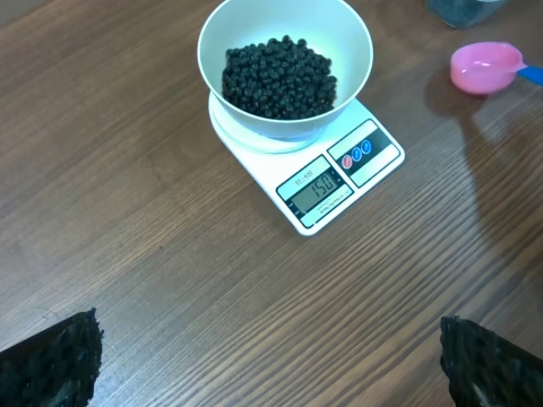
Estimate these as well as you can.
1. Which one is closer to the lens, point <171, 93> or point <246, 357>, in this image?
Point <246, 357>.
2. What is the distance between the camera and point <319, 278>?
Approx. 14.9 inches.
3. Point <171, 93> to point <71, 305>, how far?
Approx. 10.4 inches.
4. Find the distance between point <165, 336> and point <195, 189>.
Approx. 6.1 inches.
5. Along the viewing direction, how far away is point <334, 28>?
Approx. 15.3 inches.
